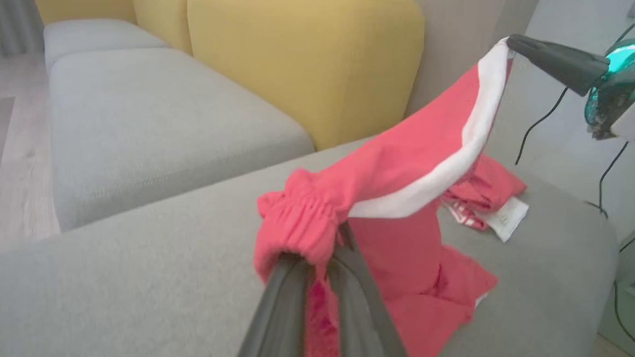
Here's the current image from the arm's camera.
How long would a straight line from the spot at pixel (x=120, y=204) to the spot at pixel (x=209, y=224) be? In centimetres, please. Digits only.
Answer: 23.9
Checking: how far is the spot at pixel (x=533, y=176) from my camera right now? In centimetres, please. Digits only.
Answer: 58.8
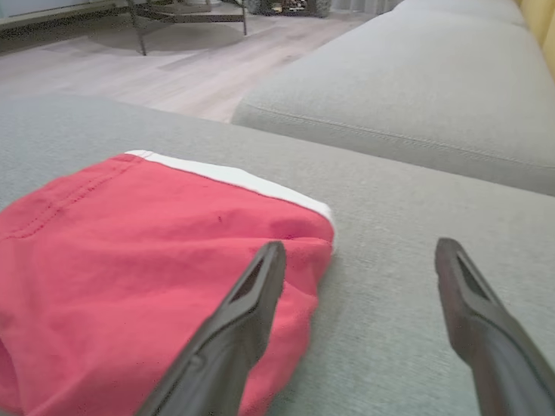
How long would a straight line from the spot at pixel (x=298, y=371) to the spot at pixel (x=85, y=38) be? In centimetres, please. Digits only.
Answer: 264.6
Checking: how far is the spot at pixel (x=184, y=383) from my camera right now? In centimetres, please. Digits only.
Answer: 6.8
